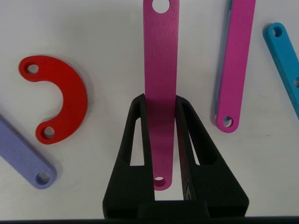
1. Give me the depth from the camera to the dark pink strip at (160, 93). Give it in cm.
11.6 centimeters
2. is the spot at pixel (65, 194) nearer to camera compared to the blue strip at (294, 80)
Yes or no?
yes
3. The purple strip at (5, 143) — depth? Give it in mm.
145 millimeters
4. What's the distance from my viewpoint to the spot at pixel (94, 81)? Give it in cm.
16.4 centimeters
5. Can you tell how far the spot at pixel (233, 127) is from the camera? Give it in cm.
16.8 centimeters
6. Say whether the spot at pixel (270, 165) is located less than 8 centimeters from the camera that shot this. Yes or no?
no
